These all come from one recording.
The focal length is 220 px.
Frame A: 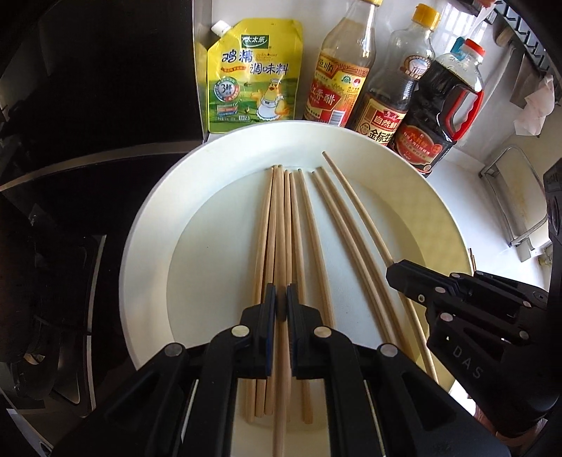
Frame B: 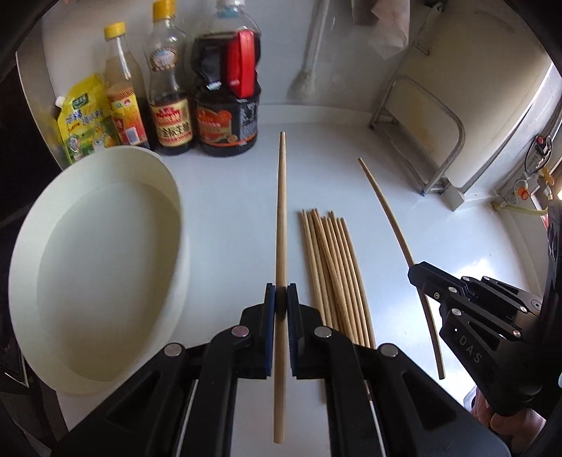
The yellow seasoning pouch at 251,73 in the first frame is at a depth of 22.5 cm.
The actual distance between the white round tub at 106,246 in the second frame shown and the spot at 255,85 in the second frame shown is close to 28.2 cm.
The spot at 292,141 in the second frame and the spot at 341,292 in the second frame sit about 27.4 cm from each other.
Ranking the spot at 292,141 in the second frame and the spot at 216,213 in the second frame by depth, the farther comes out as the spot at 292,141 in the second frame.
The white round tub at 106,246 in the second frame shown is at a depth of 19.5 cm.
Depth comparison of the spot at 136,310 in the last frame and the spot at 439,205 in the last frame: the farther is the spot at 439,205 in the last frame.
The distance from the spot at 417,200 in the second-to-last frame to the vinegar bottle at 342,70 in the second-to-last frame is 16.6 cm.
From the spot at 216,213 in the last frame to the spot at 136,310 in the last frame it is 15.4 cm.
